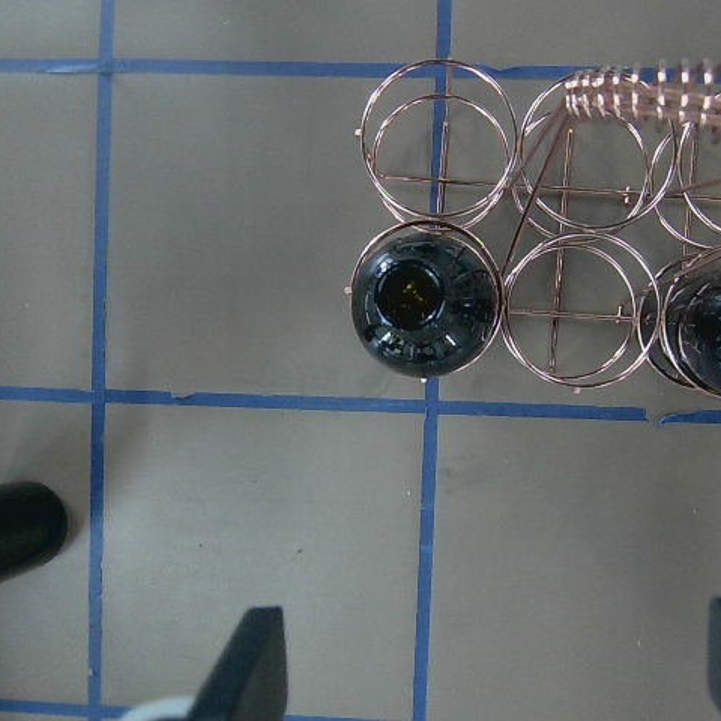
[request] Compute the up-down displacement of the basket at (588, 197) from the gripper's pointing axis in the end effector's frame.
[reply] You need 5.6 inches up.
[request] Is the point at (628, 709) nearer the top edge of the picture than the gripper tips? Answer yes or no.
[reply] No.
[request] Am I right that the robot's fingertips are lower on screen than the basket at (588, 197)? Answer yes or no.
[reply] Yes.
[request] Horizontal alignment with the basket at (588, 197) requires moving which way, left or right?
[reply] Right, judging by the image.
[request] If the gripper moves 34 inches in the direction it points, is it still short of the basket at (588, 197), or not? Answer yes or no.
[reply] No
